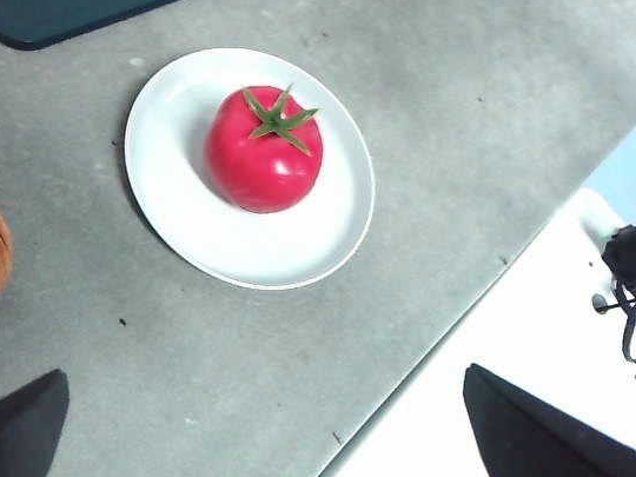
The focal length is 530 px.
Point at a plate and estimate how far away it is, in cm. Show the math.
Location: (286, 249)
Opposite edges: (156, 75), (344, 263)
Span in the image = √((344 − 156)² + (263 − 75)²) = 266 px
Actual span ≈ 18.9 cm
Depth = focal length × actual span / span in the image = 530 × 18.9 / 266 = 37.7 cm
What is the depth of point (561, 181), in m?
0.525
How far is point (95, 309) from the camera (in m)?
0.327
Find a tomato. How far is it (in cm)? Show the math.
Location: (263, 146)
Opposite edges: (263, 86), (263, 212)
Span in the image = 212 − 86 = 126 px
Actual span ≈ 8.2 cm
Depth = focal length × actual span / span in the image = 530 × 8.2 / 126 = 34.5 cm
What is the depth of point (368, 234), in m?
0.421
